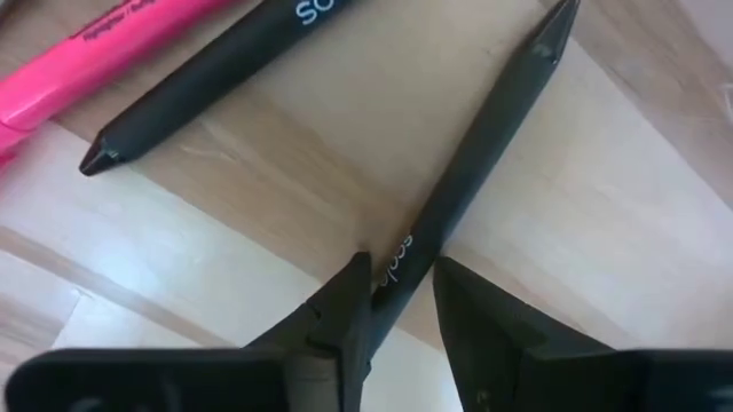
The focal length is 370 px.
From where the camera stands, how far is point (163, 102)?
0.07 metres

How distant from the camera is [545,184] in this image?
0.292 feet

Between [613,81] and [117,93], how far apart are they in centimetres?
10.3

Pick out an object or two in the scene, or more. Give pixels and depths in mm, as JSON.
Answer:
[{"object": "pink marker", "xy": [80, 57], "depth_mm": 69}, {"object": "black pen", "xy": [481, 149], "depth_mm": 82}]

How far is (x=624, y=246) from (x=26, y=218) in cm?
15.1

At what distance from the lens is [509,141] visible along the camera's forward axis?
0.270 ft

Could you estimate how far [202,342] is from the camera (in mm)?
108

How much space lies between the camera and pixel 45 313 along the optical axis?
9.9 centimetres

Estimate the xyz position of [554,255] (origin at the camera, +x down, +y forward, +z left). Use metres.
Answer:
(0.013, 0.100, -0.050)

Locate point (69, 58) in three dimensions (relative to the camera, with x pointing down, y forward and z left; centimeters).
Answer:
(-2.8, 6.9, 5.6)

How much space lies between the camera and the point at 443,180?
8.6 cm

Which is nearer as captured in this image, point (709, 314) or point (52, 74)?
point (52, 74)

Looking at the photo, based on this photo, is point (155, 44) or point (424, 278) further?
point (424, 278)

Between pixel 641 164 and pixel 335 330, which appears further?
pixel 641 164

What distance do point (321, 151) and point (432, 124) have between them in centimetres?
2.5

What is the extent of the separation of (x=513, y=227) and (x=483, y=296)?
0.95 inches

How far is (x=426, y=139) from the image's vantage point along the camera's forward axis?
82mm

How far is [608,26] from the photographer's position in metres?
0.07
